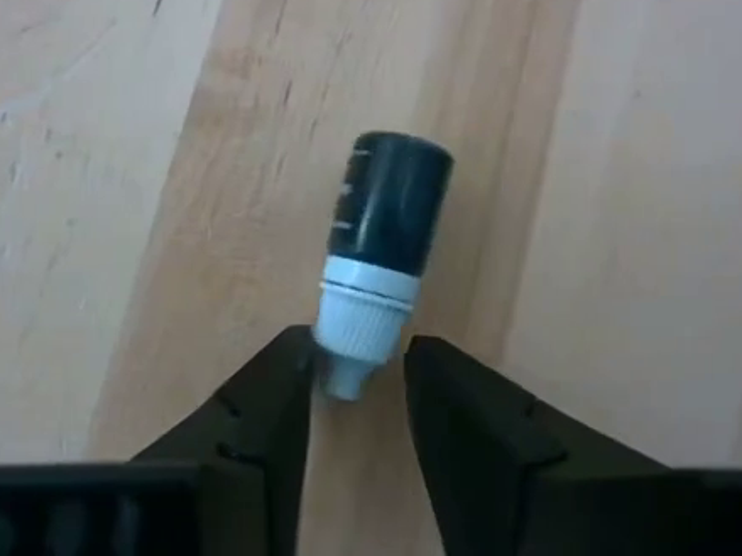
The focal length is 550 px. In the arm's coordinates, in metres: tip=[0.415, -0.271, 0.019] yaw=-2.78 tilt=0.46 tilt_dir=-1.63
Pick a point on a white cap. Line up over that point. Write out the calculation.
White cap: pixel (364, 311)
Where the gripper would land: (361, 352)
Gap right in the picture ≈ -0.005 m
Gap up in the picture ≈ 0.009 m
Picture right, in the arm's axes = (cos(yaw), sin(yaw)) = (cos(-2.78), sin(-2.78)) = (-0.935, -0.354)
Picture up, in the arm's axes = (-sin(yaw), cos(yaw)) = (0.354, -0.935)
Move = gap right * picture right + gap up * picture up = -0.005 * (-0.935, -0.354) + 0.009 * (0.354, -0.935) = (0.008, -0.007) m
Target = tip + move = (0.415, -0.271) + (0.008, -0.007) = (0.423, -0.278) m
Distance to move = sqrt(0.008^2 + (-0.007)^2) = 0.011 m
Lined up to begin with (within 0.02 m)? 0.011 < 0.02, so yes
